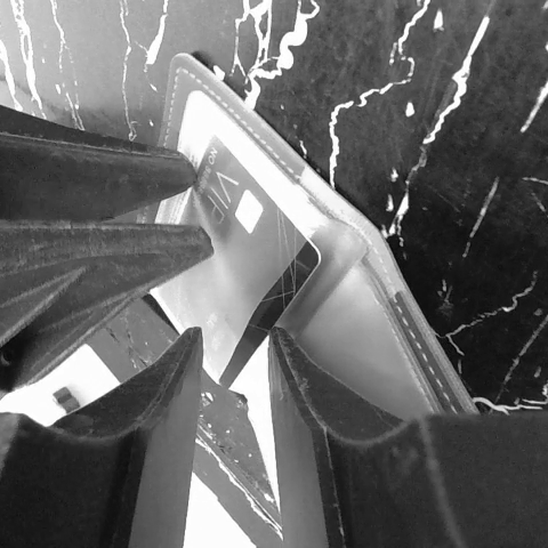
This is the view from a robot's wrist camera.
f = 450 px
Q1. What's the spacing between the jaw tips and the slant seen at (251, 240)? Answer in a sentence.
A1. The fingertips are 1.3 in from the slant seen at (251, 240).

